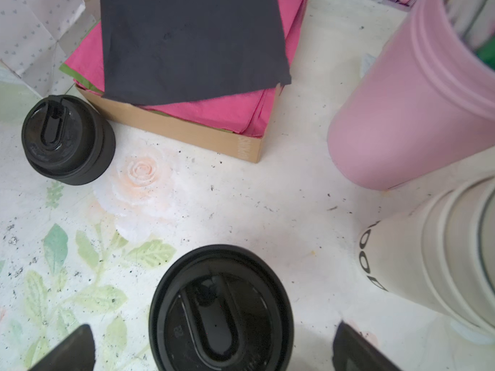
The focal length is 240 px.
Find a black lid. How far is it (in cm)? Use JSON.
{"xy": [221, 313], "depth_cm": 13.6}
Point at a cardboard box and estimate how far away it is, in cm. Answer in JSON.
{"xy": [223, 142], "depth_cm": 25.1}
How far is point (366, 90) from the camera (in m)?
0.191
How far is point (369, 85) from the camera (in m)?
0.187
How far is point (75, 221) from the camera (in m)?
0.284
